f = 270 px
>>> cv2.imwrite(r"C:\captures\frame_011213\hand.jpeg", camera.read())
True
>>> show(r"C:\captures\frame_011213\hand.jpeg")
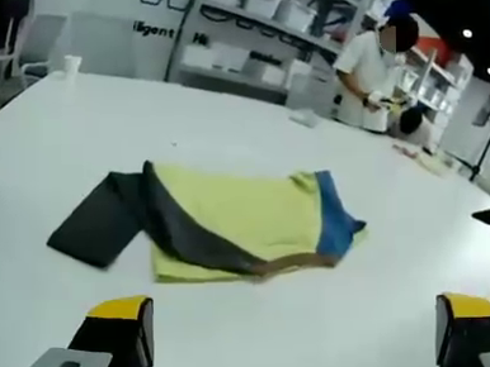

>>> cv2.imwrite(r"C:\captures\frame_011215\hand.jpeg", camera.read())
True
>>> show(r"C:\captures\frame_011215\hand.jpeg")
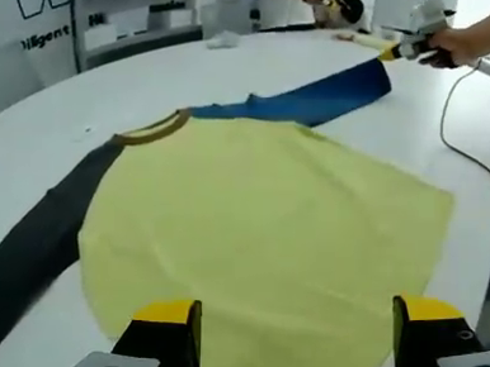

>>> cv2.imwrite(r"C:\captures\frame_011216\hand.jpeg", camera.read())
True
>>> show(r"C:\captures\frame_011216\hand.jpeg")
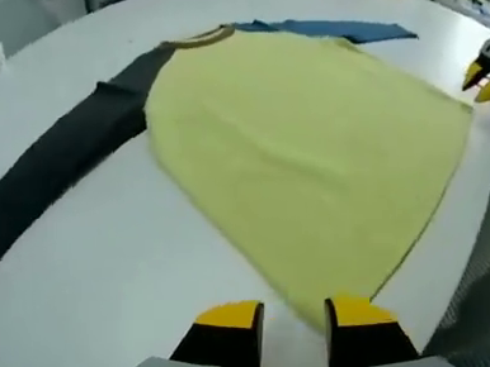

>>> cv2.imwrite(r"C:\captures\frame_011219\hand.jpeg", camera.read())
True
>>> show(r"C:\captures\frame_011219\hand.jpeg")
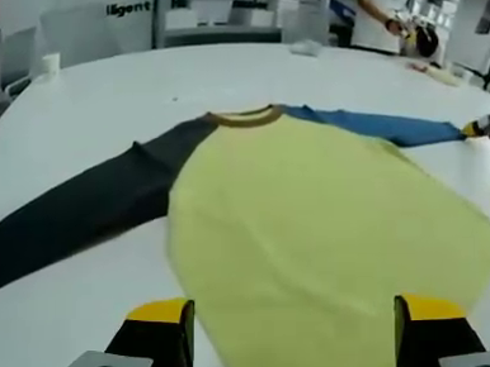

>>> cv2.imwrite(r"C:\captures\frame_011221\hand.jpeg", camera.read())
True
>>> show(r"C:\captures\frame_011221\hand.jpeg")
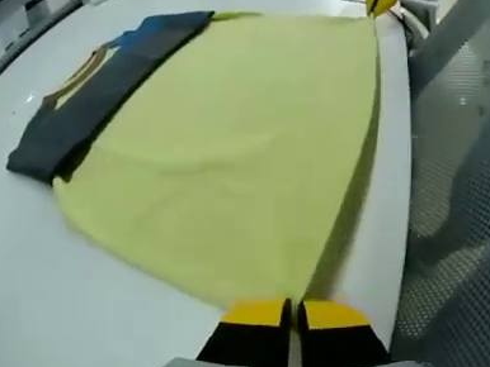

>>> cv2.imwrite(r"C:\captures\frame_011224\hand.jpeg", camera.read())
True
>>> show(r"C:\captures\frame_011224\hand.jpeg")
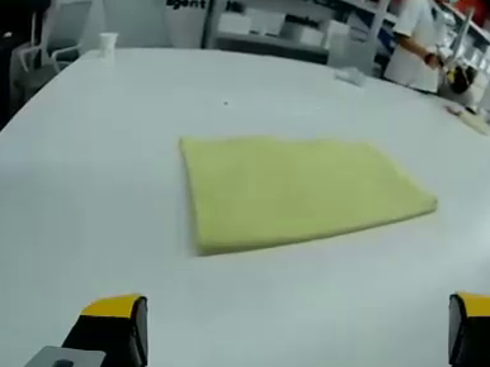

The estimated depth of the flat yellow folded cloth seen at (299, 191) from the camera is 0.342 m.
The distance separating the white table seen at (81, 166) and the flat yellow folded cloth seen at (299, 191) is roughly 0.299 m.
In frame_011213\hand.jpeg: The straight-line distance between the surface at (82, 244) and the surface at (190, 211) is 0.157 m.
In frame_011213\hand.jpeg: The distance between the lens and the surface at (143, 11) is 2.054 m.
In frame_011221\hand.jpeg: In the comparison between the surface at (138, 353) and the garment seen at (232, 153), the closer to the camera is the surface at (138, 353).
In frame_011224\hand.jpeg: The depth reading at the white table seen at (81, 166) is 0.323 m.
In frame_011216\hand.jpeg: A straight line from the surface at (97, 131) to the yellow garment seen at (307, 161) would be 0.222 m long.
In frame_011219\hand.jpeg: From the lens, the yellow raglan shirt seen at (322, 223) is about 0.261 m away.
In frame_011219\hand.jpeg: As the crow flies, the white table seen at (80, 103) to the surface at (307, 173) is 0.509 m.
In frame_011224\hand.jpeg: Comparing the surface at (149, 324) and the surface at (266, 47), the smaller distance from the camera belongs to the surface at (149, 324).
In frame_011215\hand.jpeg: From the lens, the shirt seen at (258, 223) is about 0.253 m away.
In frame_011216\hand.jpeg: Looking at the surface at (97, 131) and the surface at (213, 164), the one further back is the surface at (97, 131).
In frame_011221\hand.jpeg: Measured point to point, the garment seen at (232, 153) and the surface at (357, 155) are 0.090 m apart.
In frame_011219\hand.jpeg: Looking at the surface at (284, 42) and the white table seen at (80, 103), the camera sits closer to the white table seen at (80, 103).
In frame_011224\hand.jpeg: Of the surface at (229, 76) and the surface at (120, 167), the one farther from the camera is the surface at (229, 76).
